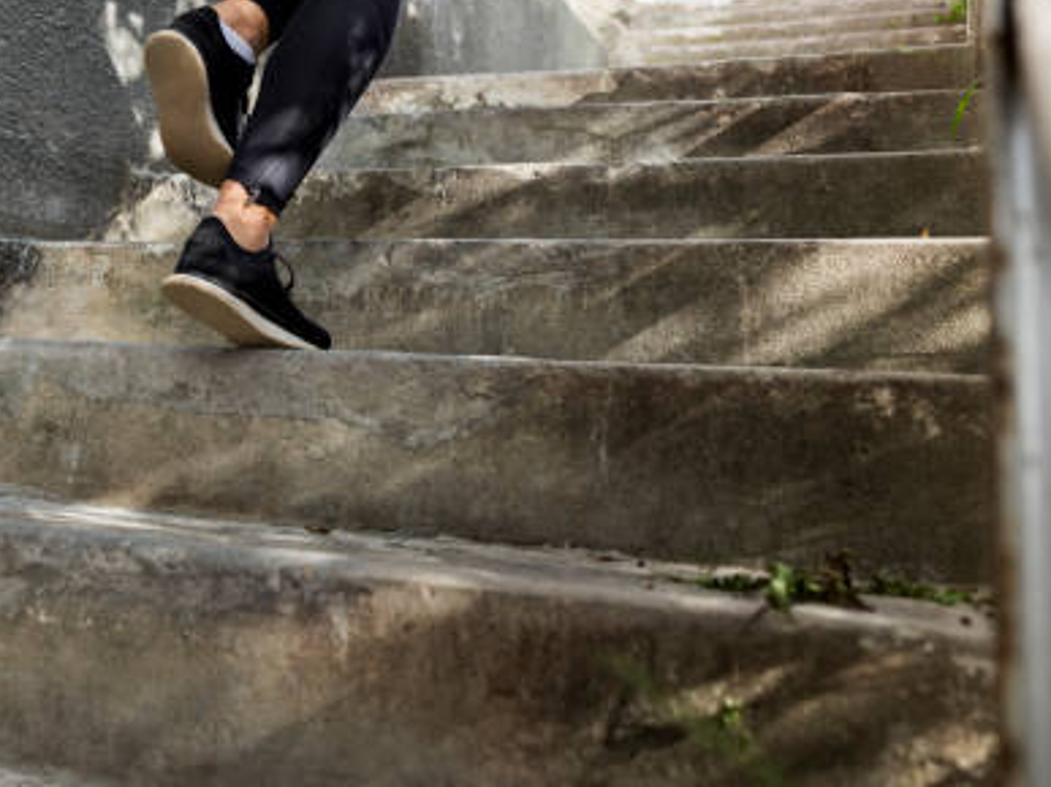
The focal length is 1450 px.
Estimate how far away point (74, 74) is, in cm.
241.0
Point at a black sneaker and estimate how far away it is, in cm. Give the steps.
Position in the image: (196, 93)
Edges: (188, 14), (210, 185)
Span in pixels = sqrt((210 - 188)^2 + (185 - 14)^2) = 172 px
Real span ≈ 21.1 cm
Distance from the camera = focal length * real span / span in pixels = 1450 * 21.1 / 172 = 177.9 cm
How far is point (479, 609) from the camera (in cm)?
129.4
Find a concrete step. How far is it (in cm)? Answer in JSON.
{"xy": [435, 446], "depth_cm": 164.1}
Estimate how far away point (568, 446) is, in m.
1.584
